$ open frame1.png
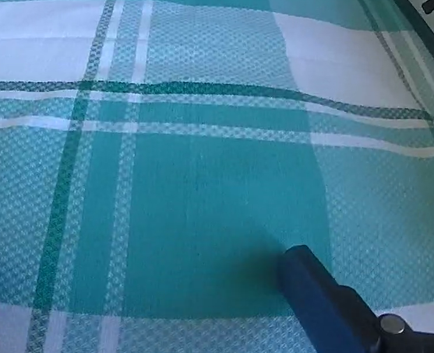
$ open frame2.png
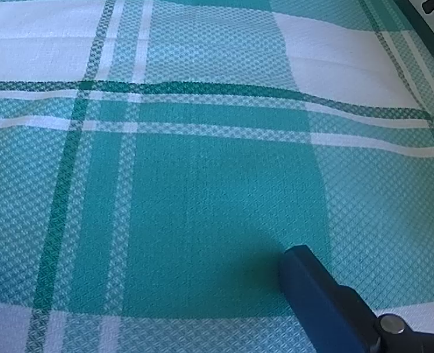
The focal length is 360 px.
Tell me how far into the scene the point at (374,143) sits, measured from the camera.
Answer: About 0.157m.
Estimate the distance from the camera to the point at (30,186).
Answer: About 0.116m.
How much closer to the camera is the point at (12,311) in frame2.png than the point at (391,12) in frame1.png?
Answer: 0.134m.
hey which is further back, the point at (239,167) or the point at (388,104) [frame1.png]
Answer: The point at (388,104).
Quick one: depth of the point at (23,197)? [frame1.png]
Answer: About 0.114m.
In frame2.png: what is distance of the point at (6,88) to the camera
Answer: About 0.137m.
